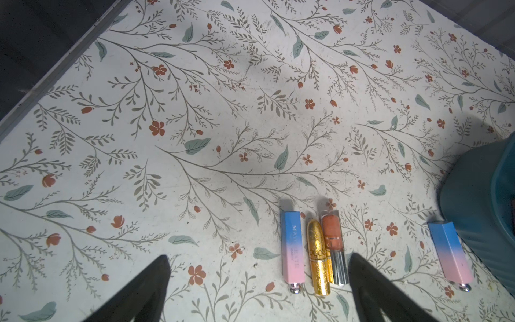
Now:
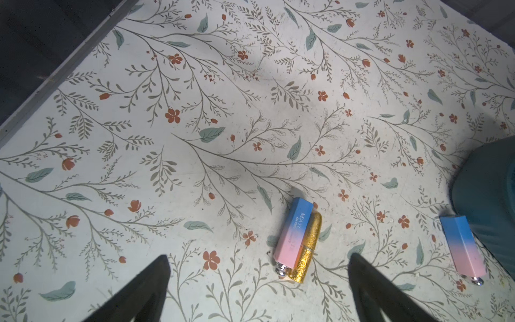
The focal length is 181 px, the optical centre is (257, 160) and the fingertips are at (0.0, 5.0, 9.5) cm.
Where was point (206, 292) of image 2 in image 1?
[192, 307]
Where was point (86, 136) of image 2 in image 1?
[68, 151]
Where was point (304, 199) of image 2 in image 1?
[292, 210]
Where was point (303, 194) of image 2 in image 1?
[291, 205]
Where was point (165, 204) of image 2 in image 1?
[150, 219]
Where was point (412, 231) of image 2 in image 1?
[400, 239]
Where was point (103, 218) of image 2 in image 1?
[85, 235]
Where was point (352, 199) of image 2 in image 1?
[339, 207]
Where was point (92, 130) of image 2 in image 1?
[73, 145]
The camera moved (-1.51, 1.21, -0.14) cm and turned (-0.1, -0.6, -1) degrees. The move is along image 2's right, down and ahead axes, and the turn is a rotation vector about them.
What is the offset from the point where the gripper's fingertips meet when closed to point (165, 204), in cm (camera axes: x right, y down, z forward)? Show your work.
In image 1: (150, 219)
Lens distortion: small, but non-square pixels can throw off triangulation
Estimated depth ≈ 20.0 cm
Right of the camera ≈ -10.1 cm
Down from the camera ≈ 4.5 cm
Offset = (right, down, depth) − fingertips = (-10.1, 4.5, 20.0) − (0.0, 5.0, 9.5) = (-10.1, -0.5, 10.5) cm
Between the fingers? no
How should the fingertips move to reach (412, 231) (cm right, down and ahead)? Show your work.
In image 1: (400, 239)
Lens distortion: small, but non-square pixels can throw off triangulation
Estimated depth ≈ 24.4 cm
Right of the camera ≈ 21.0 cm
Down from the camera ≈ 9.0 cm
Offset = (right, down, depth) − fingertips = (21.0, 9.0, 24.4) − (0.0, 5.0, 9.5) = (21.0, 4.0, 14.9) cm
Between the fingers? no
